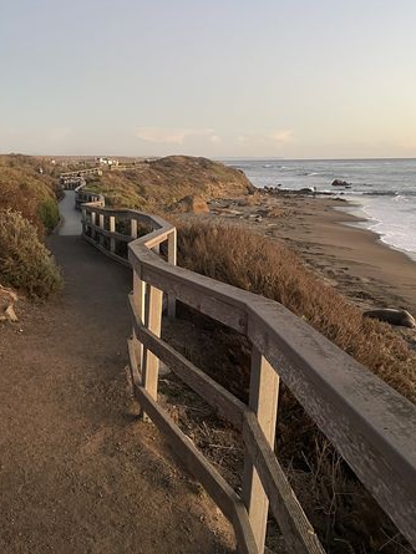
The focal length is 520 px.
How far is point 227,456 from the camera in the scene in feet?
12.5

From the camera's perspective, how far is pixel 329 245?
19.1m

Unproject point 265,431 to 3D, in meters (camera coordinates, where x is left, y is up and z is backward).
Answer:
(-0.23, -0.63, -2.12)

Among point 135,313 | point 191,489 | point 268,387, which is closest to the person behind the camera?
point 268,387

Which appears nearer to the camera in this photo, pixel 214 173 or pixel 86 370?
pixel 86 370

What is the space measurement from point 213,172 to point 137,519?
184ft

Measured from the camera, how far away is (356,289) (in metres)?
12.1

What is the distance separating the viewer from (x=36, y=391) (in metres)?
4.47

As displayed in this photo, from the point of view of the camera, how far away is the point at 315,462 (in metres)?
3.83

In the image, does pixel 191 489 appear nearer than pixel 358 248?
Yes

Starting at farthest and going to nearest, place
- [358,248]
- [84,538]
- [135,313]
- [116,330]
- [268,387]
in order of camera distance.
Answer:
[358,248] → [116,330] → [135,313] → [84,538] → [268,387]

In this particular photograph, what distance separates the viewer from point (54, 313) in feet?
23.1

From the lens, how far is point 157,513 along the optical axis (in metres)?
2.83

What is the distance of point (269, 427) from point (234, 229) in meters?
8.00

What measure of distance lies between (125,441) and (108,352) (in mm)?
2033

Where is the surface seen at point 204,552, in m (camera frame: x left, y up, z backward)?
(0.02, -1.36, -2.56)

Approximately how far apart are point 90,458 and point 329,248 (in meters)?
16.1

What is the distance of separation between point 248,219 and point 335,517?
24.5 meters

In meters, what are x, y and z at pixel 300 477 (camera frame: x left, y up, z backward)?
(-0.65, -1.40, -3.66)

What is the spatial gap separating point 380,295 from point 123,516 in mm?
9979

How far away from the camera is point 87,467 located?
3.27m

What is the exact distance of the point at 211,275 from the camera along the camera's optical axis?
291 inches

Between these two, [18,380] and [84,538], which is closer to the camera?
[84,538]
